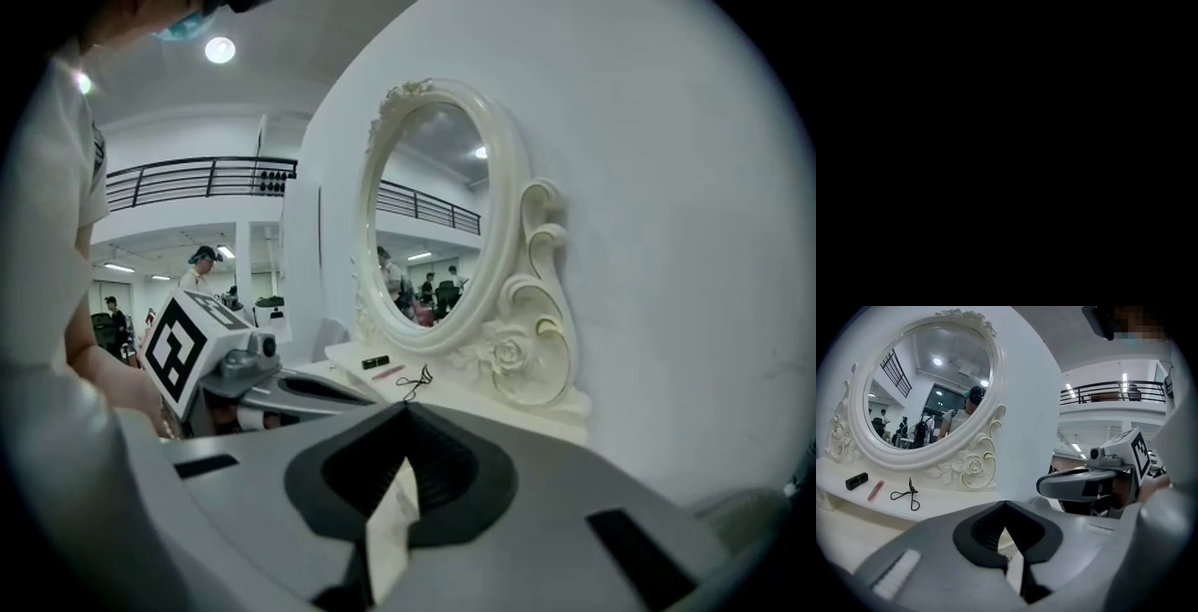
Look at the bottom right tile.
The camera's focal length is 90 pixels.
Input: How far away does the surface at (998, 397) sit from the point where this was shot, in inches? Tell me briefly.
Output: Approximately 10.9 inches.
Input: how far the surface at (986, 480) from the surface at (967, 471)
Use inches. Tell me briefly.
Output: I'd say 3.3 inches.
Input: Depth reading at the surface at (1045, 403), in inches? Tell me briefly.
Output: Its depth is about 20.6 inches.
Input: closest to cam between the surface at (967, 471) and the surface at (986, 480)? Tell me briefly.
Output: The surface at (967, 471) is nearer the lens.
